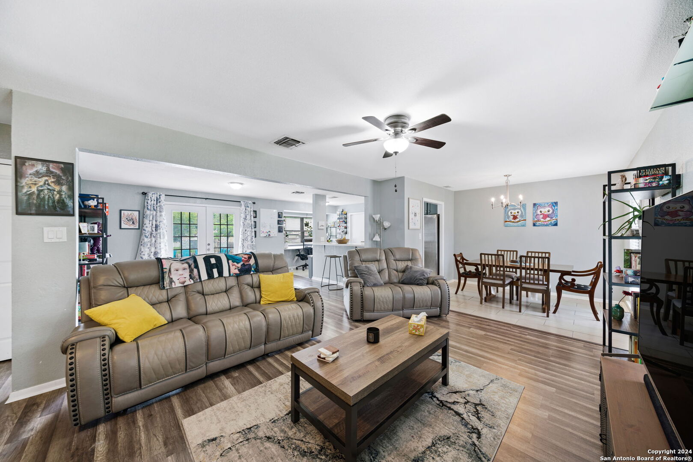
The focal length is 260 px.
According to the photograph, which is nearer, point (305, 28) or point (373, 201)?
point (305, 28)

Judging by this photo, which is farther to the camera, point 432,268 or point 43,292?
point 432,268

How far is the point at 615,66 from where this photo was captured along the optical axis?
1722 mm

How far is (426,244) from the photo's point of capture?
657 cm

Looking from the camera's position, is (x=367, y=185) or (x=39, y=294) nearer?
(x=39, y=294)

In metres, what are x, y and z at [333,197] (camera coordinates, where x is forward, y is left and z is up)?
(7.14, 0.37, 0.94)

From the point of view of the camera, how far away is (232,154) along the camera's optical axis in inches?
131

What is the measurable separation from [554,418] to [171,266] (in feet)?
11.7

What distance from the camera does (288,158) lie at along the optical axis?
3.90 meters

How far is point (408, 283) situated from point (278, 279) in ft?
7.02

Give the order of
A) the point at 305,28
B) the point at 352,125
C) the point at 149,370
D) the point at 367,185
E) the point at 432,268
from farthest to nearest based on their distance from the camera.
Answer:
the point at 432,268 → the point at 367,185 → the point at 352,125 → the point at 149,370 → the point at 305,28

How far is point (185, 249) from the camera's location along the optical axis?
637 centimetres

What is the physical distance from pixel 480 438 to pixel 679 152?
2577 mm

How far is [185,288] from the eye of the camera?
274 centimetres

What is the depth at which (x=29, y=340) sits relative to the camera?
2.12 m

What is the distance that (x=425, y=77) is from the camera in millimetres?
1854

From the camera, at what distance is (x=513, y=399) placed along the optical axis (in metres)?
2.03

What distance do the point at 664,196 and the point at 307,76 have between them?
11.0ft

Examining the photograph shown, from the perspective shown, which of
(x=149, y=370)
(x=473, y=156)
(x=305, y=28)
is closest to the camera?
(x=305, y=28)

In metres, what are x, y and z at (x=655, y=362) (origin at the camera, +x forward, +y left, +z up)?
(1.23, -1.48, -0.63)

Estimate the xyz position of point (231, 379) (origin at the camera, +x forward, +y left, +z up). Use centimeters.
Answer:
(235, 105, -136)

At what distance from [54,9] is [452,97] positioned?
2.51m

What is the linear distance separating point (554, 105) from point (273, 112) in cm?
251
